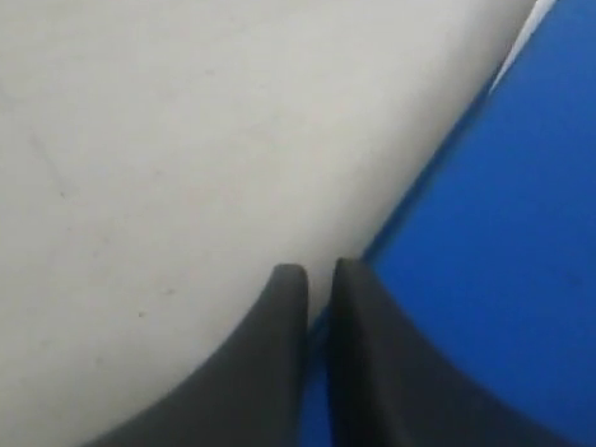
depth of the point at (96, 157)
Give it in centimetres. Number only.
12.3
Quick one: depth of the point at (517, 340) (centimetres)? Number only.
15.0
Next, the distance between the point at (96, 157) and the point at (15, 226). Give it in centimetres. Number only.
1.9
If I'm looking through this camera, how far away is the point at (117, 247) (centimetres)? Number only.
12.4
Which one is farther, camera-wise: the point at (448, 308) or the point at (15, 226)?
point at (448, 308)
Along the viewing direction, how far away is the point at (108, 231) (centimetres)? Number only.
12.4
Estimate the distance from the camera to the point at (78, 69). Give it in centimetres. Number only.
12.3
